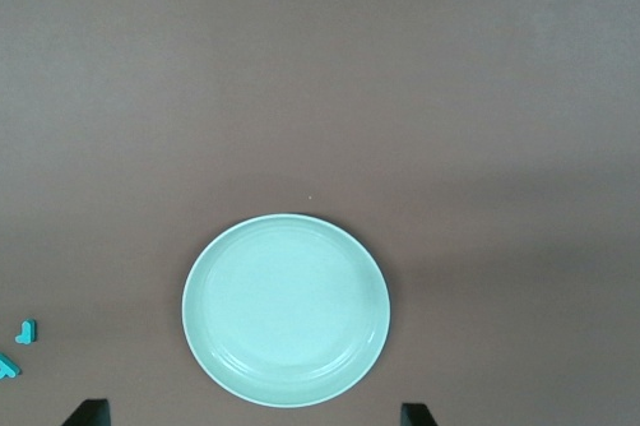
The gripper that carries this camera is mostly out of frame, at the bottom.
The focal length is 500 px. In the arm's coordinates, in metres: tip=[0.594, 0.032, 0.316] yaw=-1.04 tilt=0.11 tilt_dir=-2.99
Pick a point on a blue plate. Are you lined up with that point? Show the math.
Blue plate: pixel (287, 311)
Spot straight below the gripper: (290, 226)
Error right in the picture ~ -0.005 m
Error up in the picture ~ -0.089 m
Picture right, in the arm's axes = (cos(yaw), sin(yaw)) = (cos(-1.04), sin(-1.04)) = (0.506, -0.862)
Picture up, in the arm's axes = (-sin(yaw), cos(yaw)) = (0.862, 0.506)
Move = error right * picture right + error up * picture up = -0.005 * (0.506, -0.862) + (-0.089) * (0.862, 0.506) = (-0.079, -0.041) m
Target = tip + move = (0.594, 0.032) + (-0.079, -0.041) = (0.515, -0.009) m
Distance to move = sqrt((-0.079)**2 + (-0.041)**2) = 0.089 m
Lined up (within 0.02 m)? 0.089 >= 0.02, so no
